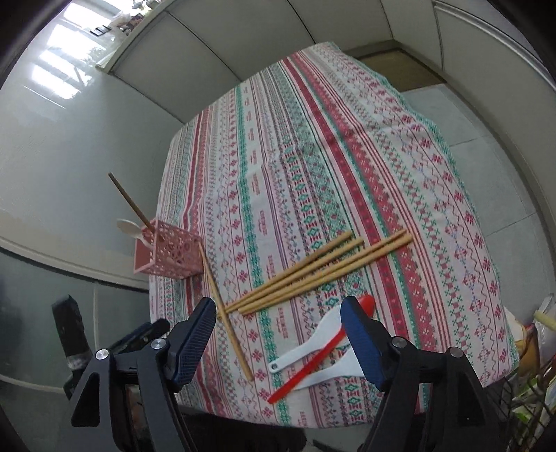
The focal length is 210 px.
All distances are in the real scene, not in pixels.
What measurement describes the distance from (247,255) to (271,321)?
0.334 ft

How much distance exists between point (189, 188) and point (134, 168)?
1.459ft

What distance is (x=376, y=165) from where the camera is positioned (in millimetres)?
247

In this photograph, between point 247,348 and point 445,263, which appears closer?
point 445,263

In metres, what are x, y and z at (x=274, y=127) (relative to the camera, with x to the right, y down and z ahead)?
(-0.010, -0.225, 0.368)

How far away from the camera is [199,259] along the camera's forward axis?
353 mm

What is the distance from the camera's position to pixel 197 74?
71.4cm

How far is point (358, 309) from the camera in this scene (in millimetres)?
98

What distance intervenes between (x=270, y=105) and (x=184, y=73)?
72.1 cm

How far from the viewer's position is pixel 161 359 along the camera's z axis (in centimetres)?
6.5

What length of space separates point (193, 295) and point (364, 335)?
33.1 centimetres

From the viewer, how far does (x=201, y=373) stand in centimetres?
29.7

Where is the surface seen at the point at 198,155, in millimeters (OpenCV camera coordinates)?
(-205, -224, 479)

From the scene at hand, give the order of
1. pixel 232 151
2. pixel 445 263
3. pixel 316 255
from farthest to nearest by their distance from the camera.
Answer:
pixel 232 151, pixel 316 255, pixel 445 263

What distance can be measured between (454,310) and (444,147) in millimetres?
208

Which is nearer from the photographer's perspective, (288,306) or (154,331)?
(154,331)

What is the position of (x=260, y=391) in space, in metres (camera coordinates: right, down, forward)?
(-0.026, 0.201, 0.242)

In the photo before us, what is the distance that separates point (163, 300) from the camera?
388 millimetres

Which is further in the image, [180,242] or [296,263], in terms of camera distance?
[180,242]

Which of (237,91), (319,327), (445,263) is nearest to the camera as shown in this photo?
(445,263)

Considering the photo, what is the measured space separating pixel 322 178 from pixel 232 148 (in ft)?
0.753

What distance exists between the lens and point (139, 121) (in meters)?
0.695

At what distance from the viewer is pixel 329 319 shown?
23.1cm
